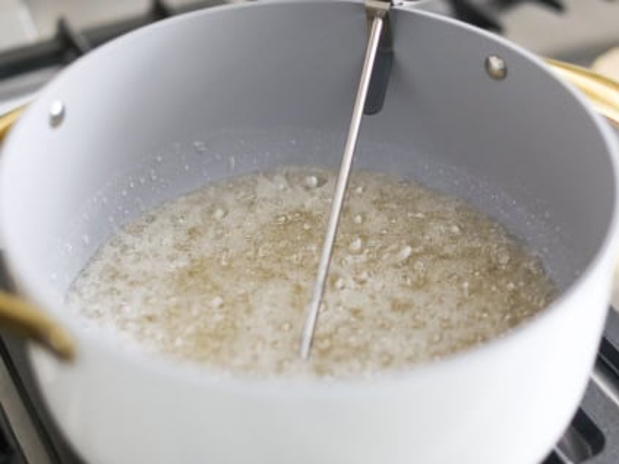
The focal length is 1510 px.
How far does the shiny metal rod at pixel (341,189) sit from the spot at (385,217)?
Answer: 6.4 cm
Determine whether the shiny metal rod is located at a distance greater than 170 cm from the camera. (yes/no)
Answer: No
Distance from camera to the spot at (385,217): does it exceed 43 cm? (yes/no)
Answer: Yes
Does the spot at (568,259) fall at a range of less than 40 cm from the camera? (yes/no)
Answer: No
